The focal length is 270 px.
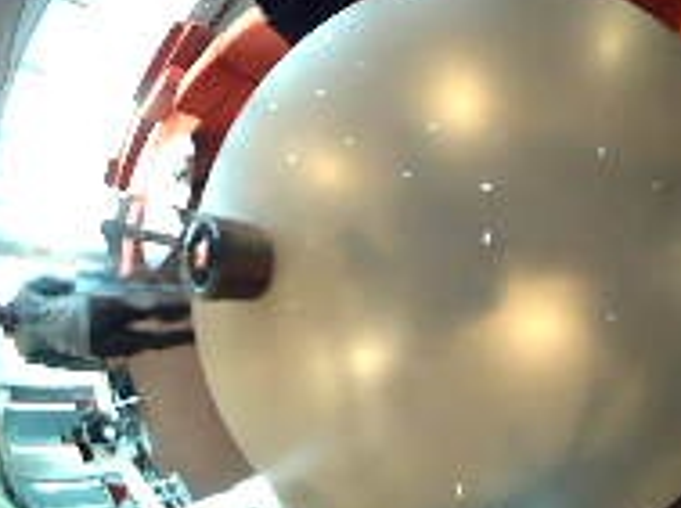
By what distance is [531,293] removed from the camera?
19.6 centimetres

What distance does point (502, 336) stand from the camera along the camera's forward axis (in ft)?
0.682

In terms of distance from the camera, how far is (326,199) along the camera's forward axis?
347 millimetres

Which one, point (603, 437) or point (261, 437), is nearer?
point (603, 437)

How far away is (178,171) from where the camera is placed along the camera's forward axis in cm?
146.6

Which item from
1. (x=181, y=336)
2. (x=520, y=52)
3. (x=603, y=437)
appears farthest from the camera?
(x=181, y=336)

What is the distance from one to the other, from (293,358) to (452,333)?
21.8cm

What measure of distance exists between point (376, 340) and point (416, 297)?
0.067m

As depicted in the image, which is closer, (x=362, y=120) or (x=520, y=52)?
(x=520, y=52)

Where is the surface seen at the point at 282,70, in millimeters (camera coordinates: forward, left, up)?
(460, 125, 350)

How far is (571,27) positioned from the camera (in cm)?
16.5

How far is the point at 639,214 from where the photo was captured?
0.453 feet

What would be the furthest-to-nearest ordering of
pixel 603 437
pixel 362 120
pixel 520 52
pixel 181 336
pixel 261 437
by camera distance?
pixel 181 336, pixel 261 437, pixel 362 120, pixel 520 52, pixel 603 437

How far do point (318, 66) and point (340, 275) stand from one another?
34.6cm

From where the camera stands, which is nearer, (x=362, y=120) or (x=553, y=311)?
(x=553, y=311)

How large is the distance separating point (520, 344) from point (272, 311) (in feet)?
1.051

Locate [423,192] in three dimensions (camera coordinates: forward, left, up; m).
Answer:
(0.267, -0.085, 0.064)

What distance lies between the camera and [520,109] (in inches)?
8.17

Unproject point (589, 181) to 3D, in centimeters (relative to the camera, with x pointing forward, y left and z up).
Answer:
(16.8, -21.4, 6.2)

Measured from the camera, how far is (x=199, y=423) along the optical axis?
6.869ft

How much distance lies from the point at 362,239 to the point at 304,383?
20.5 centimetres

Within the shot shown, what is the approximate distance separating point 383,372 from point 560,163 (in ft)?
0.903

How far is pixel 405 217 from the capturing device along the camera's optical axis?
0.277 metres
